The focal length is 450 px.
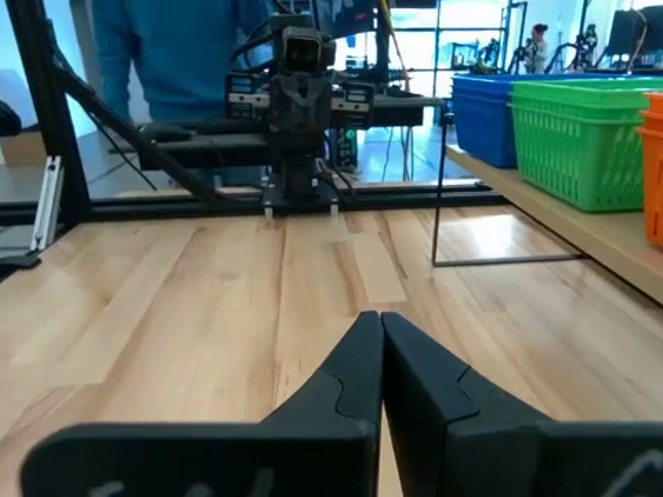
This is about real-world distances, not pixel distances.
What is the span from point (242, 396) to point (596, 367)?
0.941 feet

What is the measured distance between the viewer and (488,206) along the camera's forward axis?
0.751 m

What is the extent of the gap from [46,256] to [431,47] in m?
3.804

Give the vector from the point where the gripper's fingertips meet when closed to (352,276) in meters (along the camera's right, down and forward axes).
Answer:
(0.011, 0.014, 0.414)

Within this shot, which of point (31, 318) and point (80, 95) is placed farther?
point (80, 95)

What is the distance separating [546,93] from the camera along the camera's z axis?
0.277 meters

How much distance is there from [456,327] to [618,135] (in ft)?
0.751

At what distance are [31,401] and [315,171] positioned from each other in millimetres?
504

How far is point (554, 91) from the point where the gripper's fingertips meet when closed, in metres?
0.231

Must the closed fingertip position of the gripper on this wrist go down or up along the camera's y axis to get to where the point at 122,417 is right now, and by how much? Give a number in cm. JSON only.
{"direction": "down", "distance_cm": 10.3}

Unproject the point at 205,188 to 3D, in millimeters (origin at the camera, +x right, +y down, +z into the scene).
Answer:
(-206, -98, 741)

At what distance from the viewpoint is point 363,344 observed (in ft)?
0.278

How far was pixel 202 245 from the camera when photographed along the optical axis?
62.3cm

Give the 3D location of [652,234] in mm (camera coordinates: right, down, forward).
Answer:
(156, -7, 212)

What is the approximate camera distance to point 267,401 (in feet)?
1.107

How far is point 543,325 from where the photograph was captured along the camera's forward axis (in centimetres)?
42.1

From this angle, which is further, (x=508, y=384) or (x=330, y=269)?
(x=330, y=269)

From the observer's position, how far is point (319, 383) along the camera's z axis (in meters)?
0.069

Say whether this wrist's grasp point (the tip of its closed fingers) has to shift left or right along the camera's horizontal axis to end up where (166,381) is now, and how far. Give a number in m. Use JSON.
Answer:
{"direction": "left", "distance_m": 0.145}

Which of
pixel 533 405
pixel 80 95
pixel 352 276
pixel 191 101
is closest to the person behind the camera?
pixel 533 405

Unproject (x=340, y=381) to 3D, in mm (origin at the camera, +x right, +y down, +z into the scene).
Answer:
(1, 21, 70)

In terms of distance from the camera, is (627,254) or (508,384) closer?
(627,254)

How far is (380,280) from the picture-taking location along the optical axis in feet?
1.684

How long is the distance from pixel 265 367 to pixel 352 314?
111 millimetres

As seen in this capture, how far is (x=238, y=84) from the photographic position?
544mm

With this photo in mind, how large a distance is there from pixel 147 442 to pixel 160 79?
4.276ft

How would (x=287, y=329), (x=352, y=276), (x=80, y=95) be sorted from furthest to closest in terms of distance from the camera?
(x=80, y=95) > (x=352, y=276) > (x=287, y=329)
